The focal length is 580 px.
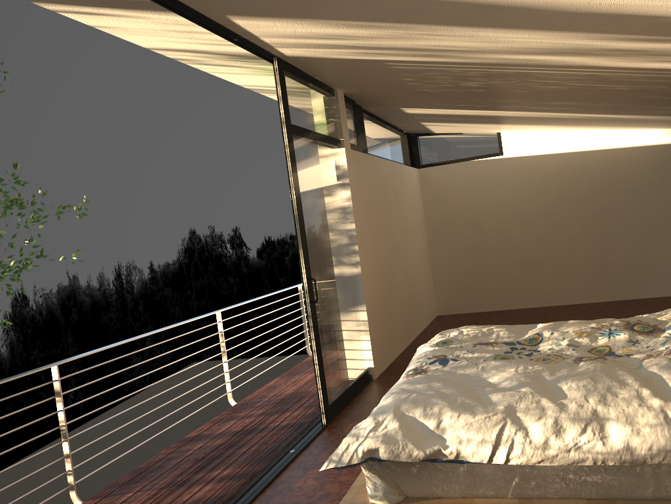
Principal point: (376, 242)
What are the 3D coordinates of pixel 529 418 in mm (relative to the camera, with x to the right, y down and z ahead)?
(540, 615, 2037)

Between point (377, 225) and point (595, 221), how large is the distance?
10.3 ft

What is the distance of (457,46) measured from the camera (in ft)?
11.5

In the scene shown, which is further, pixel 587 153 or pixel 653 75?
pixel 587 153

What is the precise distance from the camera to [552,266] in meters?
7.32

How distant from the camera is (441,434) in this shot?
6.90ft

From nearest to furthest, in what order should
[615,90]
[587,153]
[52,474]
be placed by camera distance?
[615,90] < [587,153] < [52,474]

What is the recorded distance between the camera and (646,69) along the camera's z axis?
398 cm

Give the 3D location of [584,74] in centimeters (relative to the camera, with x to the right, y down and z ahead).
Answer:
(150, -121, 415)

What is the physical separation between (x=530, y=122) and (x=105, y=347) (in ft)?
16.3

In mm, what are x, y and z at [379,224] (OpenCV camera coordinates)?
(30, -179, 5591)

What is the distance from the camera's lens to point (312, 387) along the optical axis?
490 centimetres

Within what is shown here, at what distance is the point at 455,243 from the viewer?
7.65 m

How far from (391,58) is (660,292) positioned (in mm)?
4955

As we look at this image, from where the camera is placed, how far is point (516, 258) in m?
7.44

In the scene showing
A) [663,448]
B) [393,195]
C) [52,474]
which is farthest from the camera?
[52,474]

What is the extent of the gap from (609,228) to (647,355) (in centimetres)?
507

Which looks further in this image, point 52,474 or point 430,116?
point 52,474

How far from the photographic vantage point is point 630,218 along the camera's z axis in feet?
23.1

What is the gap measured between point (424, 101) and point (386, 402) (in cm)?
365

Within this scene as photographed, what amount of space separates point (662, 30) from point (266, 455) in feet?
10.8

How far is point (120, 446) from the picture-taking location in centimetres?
2687

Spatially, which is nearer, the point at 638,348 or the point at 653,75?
the point at 638,348
